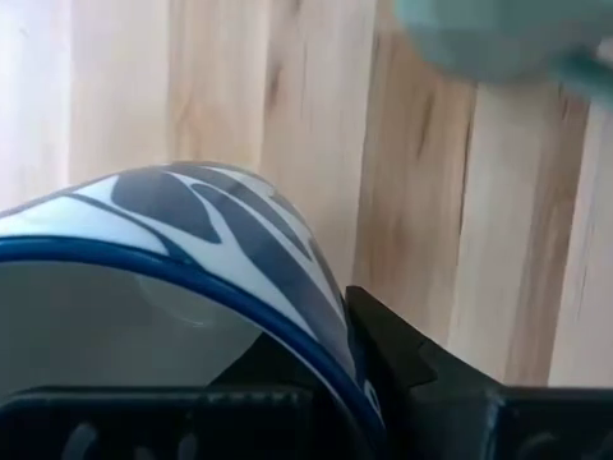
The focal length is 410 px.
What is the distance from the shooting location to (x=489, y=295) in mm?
179

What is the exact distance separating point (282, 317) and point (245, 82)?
0.143 metres

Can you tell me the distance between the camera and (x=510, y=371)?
181 millimetres

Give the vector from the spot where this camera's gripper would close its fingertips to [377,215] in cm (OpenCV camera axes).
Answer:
(2.3, -2.6, 7.0)

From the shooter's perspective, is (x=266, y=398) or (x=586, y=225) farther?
(x=586, y=225)

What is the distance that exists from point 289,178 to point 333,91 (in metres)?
0.041

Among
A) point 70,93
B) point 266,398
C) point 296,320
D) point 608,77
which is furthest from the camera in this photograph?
point 70,93

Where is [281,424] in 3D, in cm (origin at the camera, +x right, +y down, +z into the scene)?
(-0.2, 1.7, 3.6)

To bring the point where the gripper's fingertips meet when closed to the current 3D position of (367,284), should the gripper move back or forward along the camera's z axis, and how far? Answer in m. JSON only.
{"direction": "forward", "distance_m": 0.074}

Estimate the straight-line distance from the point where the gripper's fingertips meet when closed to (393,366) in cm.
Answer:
4.5

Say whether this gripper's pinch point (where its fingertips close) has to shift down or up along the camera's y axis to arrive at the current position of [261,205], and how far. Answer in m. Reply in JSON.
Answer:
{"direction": "up", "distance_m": 0.027}

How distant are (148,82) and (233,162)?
0.172 ft

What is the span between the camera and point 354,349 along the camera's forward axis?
0.248ft

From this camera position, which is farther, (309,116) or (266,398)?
(309,116)

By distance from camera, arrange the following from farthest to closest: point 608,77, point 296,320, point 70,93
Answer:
point 70,93
point 608,77
point 296,320

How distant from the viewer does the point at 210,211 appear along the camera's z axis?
0.086 m

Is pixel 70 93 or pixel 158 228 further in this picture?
pixel 70 93

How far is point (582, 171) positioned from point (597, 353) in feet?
0.254

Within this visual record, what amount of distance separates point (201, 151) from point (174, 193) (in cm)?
9.9

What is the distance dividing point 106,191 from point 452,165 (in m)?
0.139

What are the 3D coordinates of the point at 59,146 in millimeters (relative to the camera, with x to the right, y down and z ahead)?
(-116, -39, 190)

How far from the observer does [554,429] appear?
0.121 ft

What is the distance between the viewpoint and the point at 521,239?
175 millimetres

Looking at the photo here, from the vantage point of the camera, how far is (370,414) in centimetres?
6.3

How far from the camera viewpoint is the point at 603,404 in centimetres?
3.6

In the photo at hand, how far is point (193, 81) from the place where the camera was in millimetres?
181

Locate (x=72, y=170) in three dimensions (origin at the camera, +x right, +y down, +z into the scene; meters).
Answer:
(-0.110, -0.028, 0.190)
